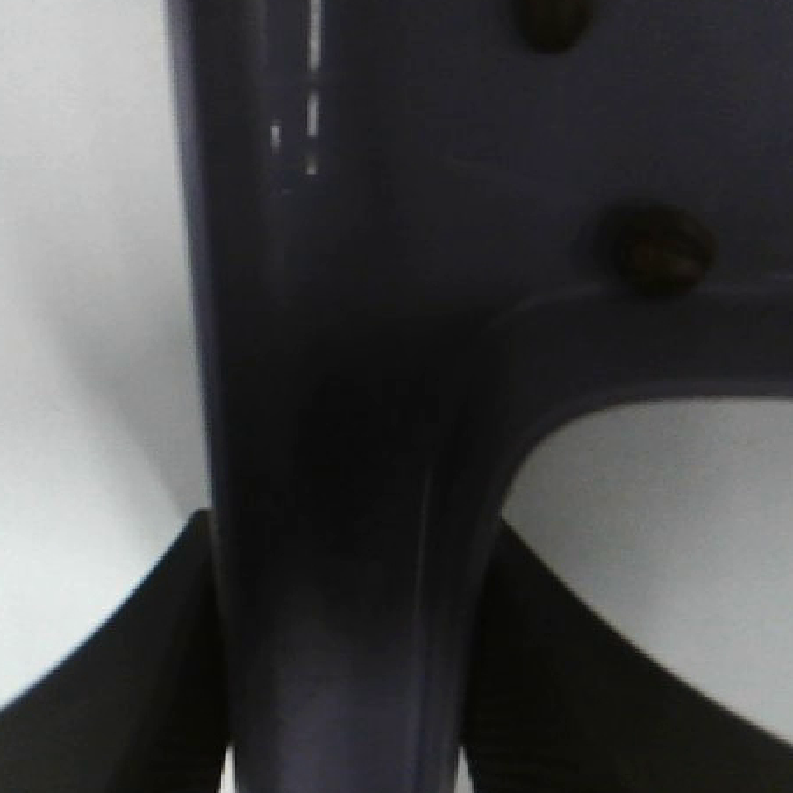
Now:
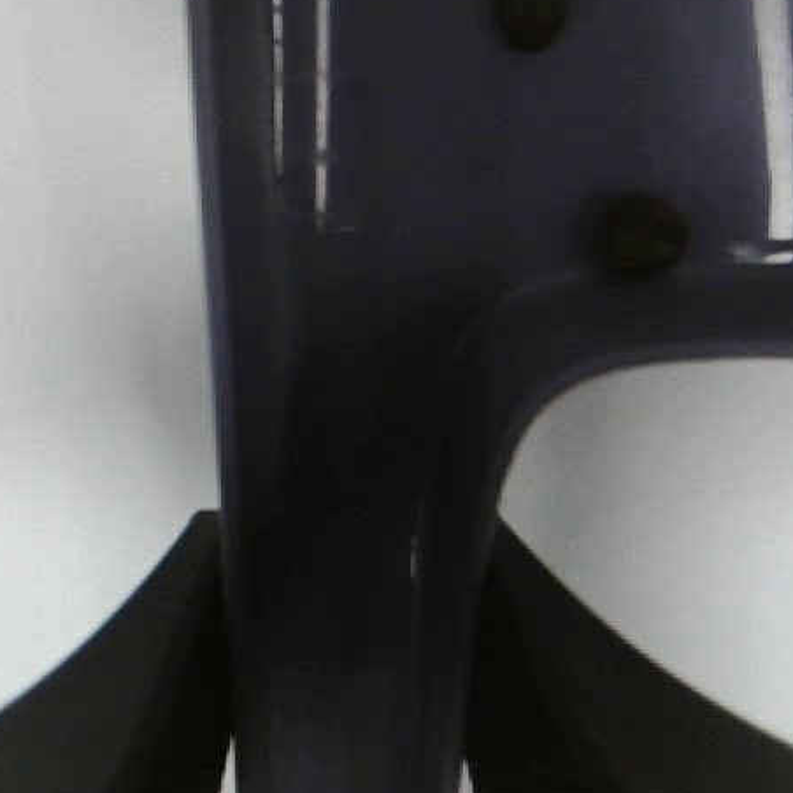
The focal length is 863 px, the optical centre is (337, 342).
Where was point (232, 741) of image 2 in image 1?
moved
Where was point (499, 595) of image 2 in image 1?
on the gripper
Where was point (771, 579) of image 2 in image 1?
out of view
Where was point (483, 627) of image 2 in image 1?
on the gripper
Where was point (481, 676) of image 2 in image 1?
on the gripper
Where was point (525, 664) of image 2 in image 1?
on the gripper
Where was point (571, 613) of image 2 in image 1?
on the gripper
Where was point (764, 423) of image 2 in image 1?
out of view
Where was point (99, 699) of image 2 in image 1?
on the gripper
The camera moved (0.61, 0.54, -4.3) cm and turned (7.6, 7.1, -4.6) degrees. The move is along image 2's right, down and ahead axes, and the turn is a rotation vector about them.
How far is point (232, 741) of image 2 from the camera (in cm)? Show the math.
In image 1: it moved, so can't triangulate
Depth ≈ 11.9 cm
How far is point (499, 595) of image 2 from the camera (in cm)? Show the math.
In image 1: it moves with the camera, so can't triangulate
Depth ≈ 9.3 cm
